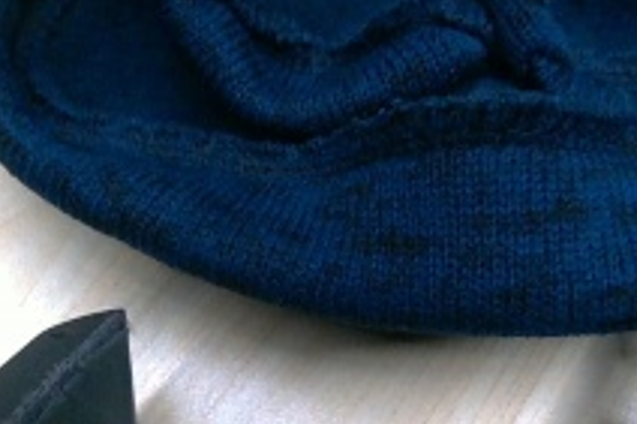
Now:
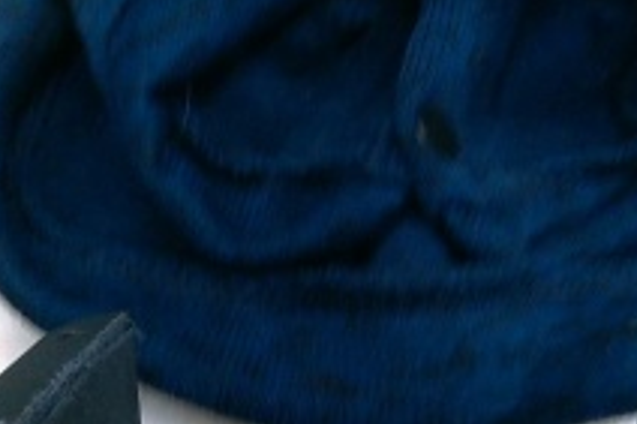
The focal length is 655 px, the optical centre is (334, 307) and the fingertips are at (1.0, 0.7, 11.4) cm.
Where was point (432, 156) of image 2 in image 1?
out of view
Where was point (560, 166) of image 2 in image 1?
out of view
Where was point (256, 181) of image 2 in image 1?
[304, 59]
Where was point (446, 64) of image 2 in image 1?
out of view
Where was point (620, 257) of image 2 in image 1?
out of view
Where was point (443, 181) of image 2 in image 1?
[533, 24]
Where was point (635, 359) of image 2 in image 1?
out of view
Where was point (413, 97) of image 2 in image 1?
out of view
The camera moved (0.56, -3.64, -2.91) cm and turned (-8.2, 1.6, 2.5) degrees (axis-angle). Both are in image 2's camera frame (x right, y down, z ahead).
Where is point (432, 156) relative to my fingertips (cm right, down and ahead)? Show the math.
In image 1: out of view, so can't triangulate
Depth: about 12.7 cm
Right of the camera = (x - centre x) * depth / focal length = (432 - 334) * 12.7 / 655 = 1.9 cm
Down from the camera = (y - centre y) * depth / focal length = (156 - 307) * 12.7 / 655 = -2.9 cm
Offset = (right, down, depth) - fingertips = (1.9, -2.9, 12.7) - (1.0, 0.7, 11.4) = (0.9, -3.6, 1.3) cm
Is that point where the fingertips would close? no
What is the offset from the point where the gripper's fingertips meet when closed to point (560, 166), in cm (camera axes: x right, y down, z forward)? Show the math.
In image 1: out of view, so can't triangulate
Depth: about 14.4 cm
Right of the camera = (x - centre x) * depth / focal length = (560 - 334) * 14.4 / 655 = 5.0 cm
Down from the camera = (y - centre y) * depth / focal length = (166 - 307) * 14.4 / 655 = -3.1 cm
Offset = (right, down, depth) - fingertips = (5.0, -3.1, 14.4) - (1.0, 0.7, 11.4) = (4.0, -3.8, 3.0) cm
Is that point where the fingertips would close? no
